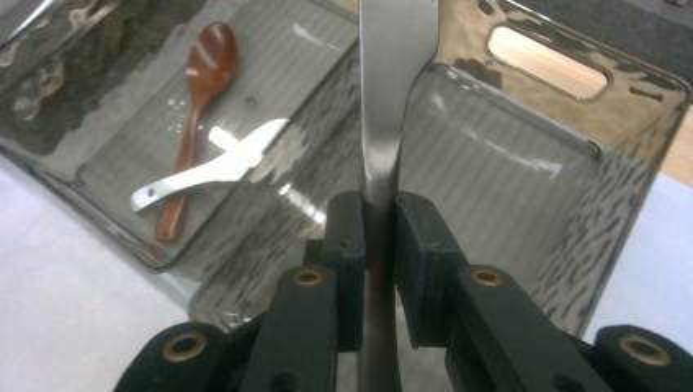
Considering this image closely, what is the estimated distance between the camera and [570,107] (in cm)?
25.9

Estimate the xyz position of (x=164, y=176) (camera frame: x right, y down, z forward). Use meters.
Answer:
(-0.138, -0.014, 0.269)

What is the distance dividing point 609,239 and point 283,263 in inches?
7.52

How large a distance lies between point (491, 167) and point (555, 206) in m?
0.052

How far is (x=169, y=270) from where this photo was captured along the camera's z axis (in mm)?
170

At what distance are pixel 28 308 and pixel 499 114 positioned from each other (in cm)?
36.9

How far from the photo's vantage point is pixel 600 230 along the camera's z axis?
19.6 centimetres

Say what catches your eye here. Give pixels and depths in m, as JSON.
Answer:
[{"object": "steel blade", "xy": [391, 98], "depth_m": 0.094}]

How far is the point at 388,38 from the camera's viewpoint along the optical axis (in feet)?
0.309

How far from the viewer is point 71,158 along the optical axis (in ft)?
0.906

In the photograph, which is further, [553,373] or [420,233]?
[420,233]

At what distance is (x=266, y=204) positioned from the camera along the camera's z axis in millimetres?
230

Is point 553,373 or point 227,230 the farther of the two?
point 227,230

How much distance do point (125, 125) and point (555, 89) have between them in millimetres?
332

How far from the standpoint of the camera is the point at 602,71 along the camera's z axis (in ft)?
0.741

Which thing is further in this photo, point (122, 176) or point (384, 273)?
point (122, 176)

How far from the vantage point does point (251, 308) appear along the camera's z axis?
0.234 m

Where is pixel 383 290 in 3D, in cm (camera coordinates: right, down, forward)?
(1.0, 2.4, 9.2)
